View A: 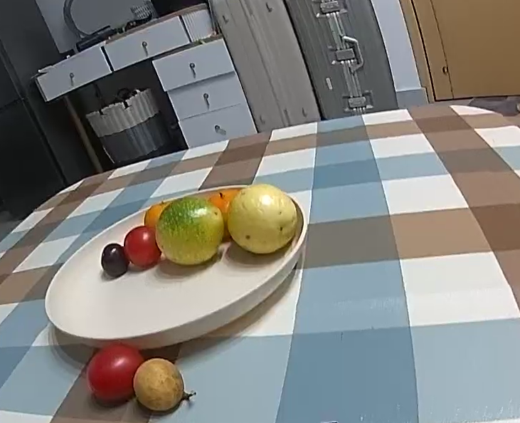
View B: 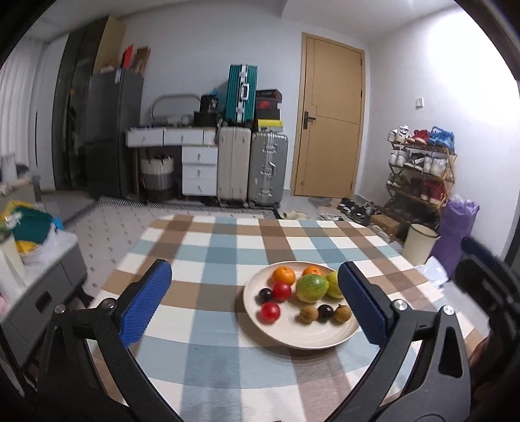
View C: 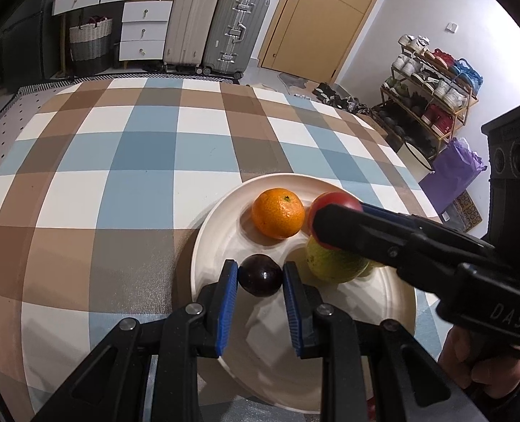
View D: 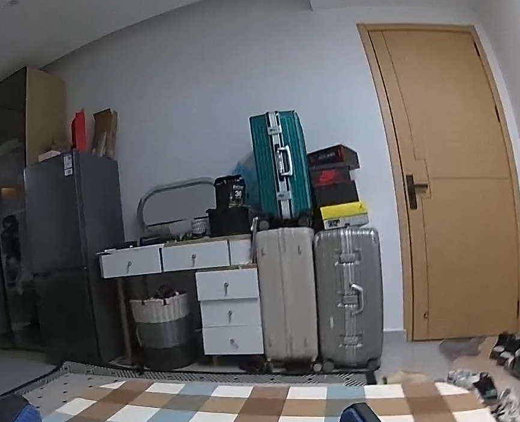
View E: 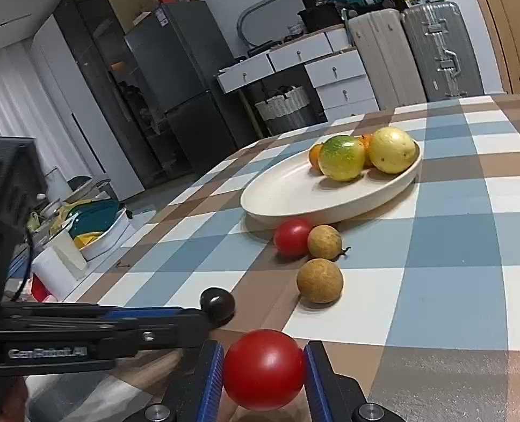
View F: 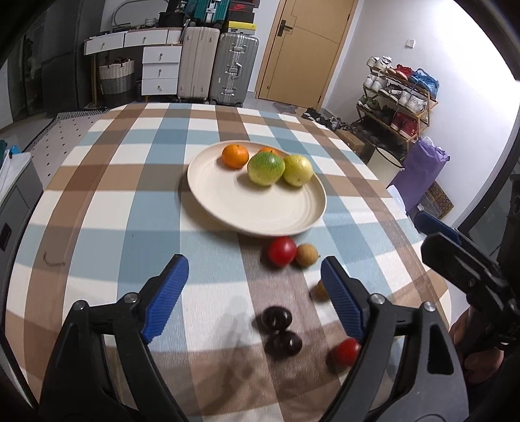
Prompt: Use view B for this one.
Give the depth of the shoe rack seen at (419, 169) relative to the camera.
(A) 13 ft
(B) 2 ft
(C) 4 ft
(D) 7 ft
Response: (C) 4 ft

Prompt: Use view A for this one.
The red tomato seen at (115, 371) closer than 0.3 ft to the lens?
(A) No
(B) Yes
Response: (A) No

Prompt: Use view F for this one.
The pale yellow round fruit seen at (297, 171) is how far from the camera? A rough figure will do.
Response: 1 ft.

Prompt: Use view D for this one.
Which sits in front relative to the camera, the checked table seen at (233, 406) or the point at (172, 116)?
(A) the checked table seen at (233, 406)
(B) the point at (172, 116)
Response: (A) the checked table seen at (233, 406)

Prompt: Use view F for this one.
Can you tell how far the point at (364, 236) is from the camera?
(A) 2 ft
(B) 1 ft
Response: (B) 1 ft

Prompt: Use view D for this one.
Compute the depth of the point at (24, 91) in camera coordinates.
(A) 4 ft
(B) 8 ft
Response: (B) 8 ft

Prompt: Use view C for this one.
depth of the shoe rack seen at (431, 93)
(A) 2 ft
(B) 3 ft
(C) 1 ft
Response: (B) 3 ft

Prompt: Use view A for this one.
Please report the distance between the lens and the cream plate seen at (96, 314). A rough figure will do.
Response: 1 ft.

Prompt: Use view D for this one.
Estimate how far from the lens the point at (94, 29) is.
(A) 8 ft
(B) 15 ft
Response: (A) 8 ft

